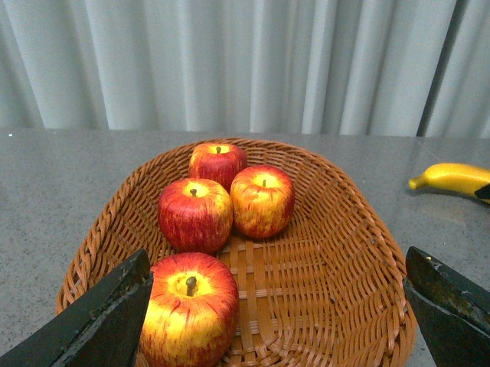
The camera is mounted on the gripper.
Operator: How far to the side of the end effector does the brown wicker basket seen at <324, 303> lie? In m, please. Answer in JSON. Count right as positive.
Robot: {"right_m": 0.057}
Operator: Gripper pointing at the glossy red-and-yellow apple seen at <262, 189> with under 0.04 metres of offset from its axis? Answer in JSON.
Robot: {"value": false}
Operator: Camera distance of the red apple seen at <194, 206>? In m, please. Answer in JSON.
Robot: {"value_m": 0.264}
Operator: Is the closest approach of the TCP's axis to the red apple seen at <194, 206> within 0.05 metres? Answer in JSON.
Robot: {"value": false}
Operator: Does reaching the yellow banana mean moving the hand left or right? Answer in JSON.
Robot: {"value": "right"}
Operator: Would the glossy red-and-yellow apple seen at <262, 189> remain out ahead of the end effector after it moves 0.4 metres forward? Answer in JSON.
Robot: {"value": false}
